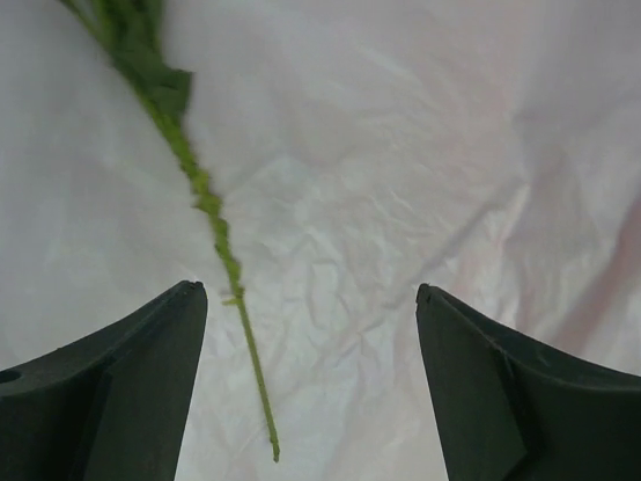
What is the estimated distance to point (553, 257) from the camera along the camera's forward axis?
0.312m

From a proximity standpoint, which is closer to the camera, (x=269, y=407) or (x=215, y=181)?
(x=215, y=181)

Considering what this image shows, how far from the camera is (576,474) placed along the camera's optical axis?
6.2 cm

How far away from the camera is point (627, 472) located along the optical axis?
55mm

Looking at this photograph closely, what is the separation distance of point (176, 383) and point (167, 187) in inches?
5.98

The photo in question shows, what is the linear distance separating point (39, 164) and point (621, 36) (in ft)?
1.155

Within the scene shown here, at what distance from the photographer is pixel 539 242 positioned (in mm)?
321

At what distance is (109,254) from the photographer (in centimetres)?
24.5

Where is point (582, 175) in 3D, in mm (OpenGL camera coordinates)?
(177, 44, -304)

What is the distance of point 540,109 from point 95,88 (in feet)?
0.938

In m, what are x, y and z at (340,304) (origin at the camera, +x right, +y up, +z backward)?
(0.013, -0.041, -0.296)

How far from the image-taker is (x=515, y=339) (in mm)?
98

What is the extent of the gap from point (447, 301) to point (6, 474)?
10.2 cm

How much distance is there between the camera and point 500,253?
1.081 feet

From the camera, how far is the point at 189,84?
9.57 inches

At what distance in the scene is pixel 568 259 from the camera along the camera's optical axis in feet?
0.997

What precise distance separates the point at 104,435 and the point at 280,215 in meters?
0.200

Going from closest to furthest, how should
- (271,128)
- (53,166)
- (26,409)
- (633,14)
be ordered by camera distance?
1. (26,409)
2. (53,166)
3. (271,128)
4. (633,14)

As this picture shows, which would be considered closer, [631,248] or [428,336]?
[428,336]

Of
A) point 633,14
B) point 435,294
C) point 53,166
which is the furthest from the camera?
point 633,14

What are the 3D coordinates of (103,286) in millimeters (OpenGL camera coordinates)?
(-118, -25, -246)

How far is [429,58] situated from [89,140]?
20.7cm
